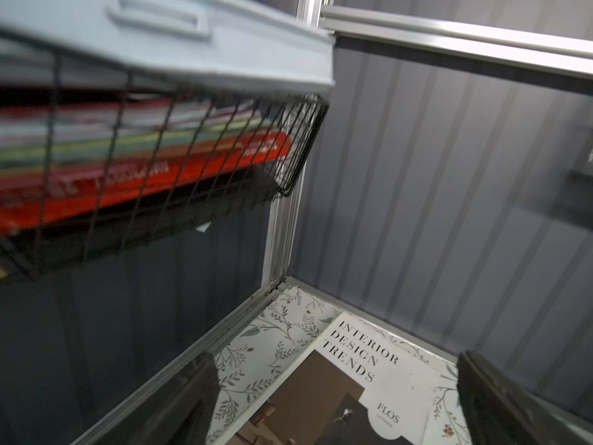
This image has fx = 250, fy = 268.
### After a 10 cm push forward along its pointing axis, is the end effector still shy of the book near <364, 369>? (yes/no)
yes

### In the gripper's frame, what is the left/right and up/down move toward the book near <364, 369>? Roughly is fine.
About 4 cm to the right and 23 cm down.

